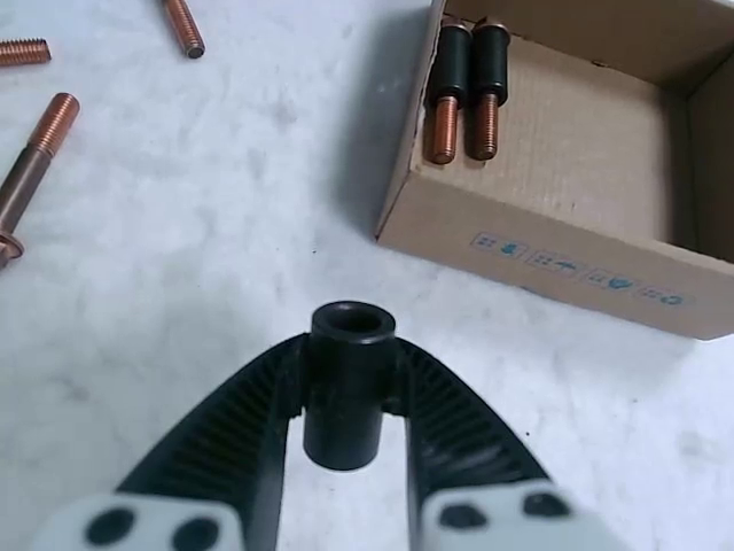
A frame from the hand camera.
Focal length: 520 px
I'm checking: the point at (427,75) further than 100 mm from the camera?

Yes

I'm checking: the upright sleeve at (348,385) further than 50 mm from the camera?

Yes

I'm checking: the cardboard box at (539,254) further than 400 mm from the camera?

No

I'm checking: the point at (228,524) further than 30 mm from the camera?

Yes

